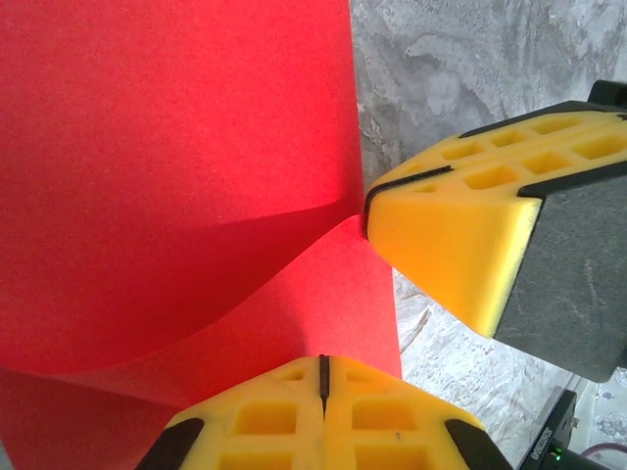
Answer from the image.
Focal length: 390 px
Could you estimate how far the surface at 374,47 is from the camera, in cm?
11cm from the camera.

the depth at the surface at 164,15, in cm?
I'd say 7cm.

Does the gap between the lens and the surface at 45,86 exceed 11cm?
nope

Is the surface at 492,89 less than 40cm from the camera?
yep

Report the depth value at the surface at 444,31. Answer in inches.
Close to 5in.

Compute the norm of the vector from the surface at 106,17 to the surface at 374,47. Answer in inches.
3in or so.

